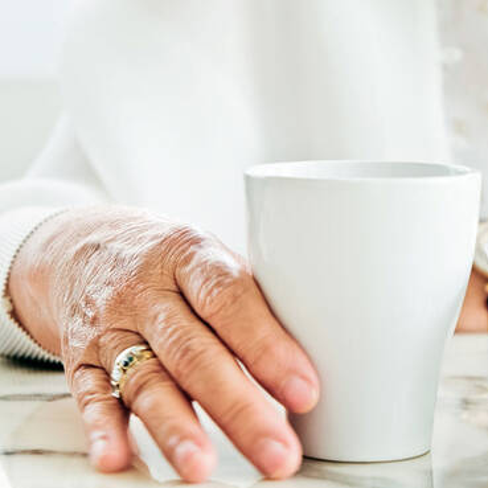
Work out how long the mug rim near 310,164 is. Reply in plain English.
Answer:
Best guess, 0.085 m.
Work out how long the white ceramic mug is. Reply in plain English.
Answer:
Best guess, 0.104 m.
Work out how long the gold ring is. Reply in plain English.
Answer:
Best guess, 0.022 m.
how far is it the mug rim near 310,164 to the gold ring near 127,365
Reply in plain English.
Answer:
Roughly 0.101 m.
Could you estimate how far the gold ring is from the camera? Reply in plain English.
Answer:
Depth: 0.570 m.
